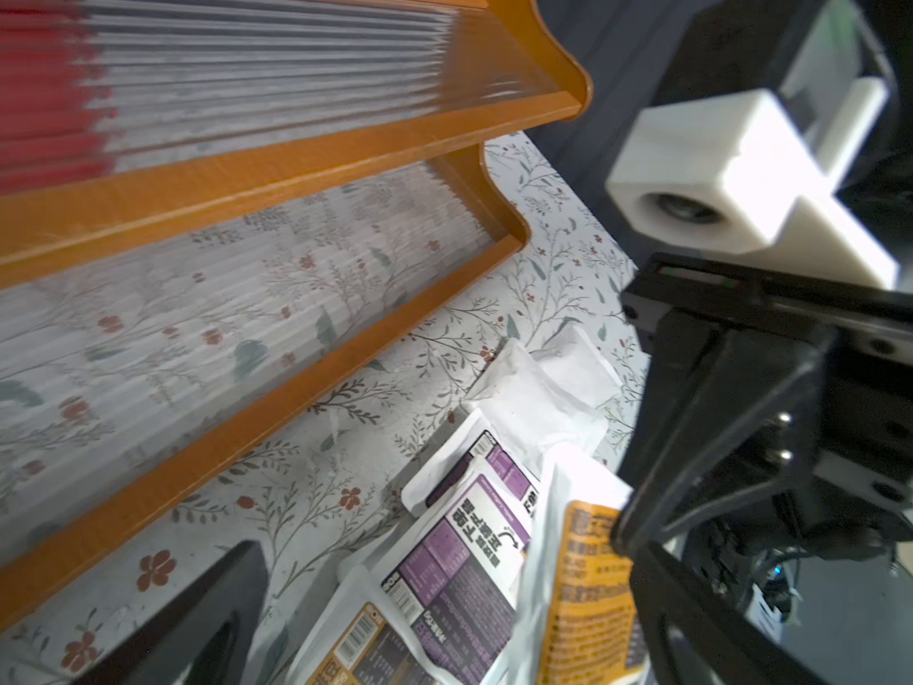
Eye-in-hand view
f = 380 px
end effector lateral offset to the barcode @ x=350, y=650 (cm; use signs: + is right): -5
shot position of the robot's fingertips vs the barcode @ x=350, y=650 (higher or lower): higher
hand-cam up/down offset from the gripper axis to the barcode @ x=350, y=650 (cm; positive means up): -14
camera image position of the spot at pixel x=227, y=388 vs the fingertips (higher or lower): higher
